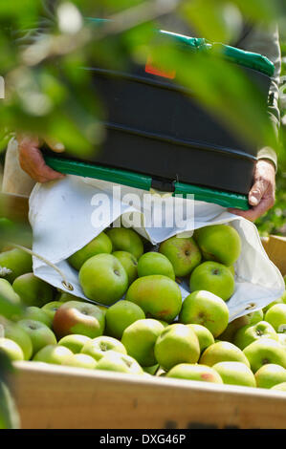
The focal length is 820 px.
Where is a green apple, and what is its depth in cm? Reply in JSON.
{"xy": [194, 373], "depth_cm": 125.5}
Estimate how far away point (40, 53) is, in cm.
71.8
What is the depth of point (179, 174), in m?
1.597
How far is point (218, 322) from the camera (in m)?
1.514
